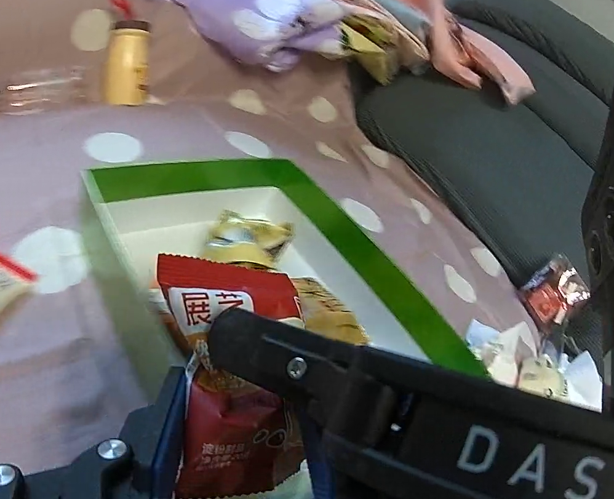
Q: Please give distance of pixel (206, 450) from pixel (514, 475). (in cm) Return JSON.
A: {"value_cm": 7.9}
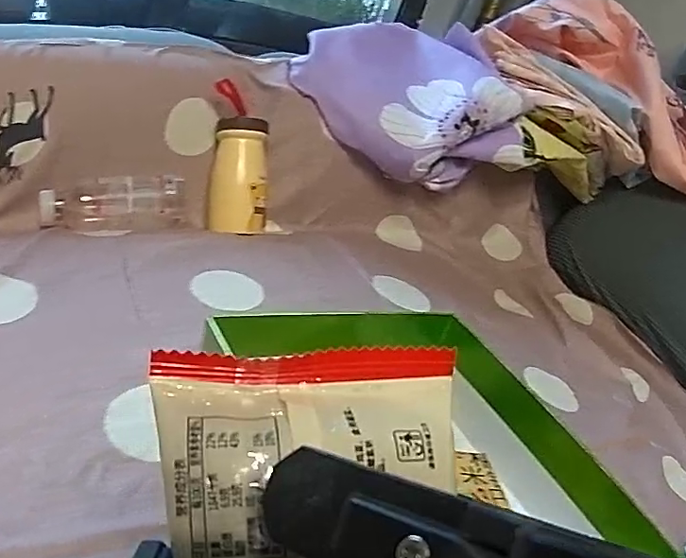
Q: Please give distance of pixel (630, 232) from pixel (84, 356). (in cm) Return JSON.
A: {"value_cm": 79.7}
